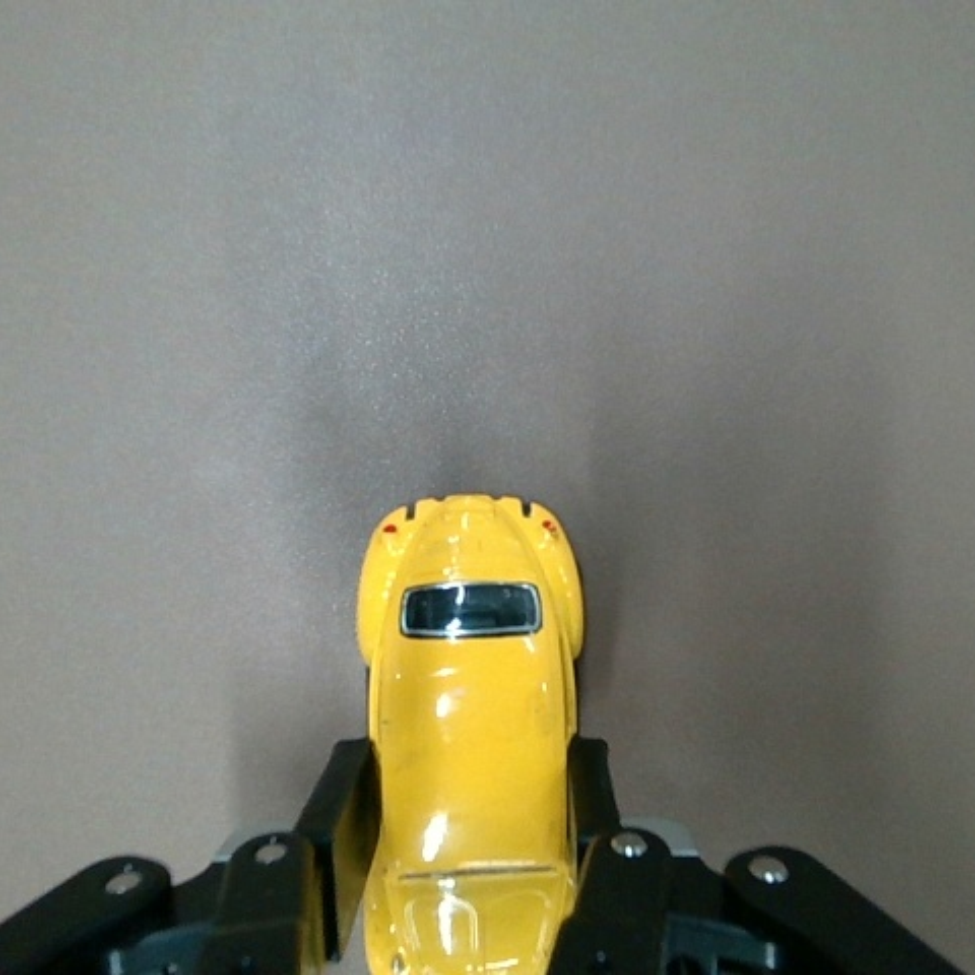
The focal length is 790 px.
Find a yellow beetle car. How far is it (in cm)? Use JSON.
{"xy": [470, 614], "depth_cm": 14.8}
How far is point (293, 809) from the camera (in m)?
0.181
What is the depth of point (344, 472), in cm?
17.9
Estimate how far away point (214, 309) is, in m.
0.178
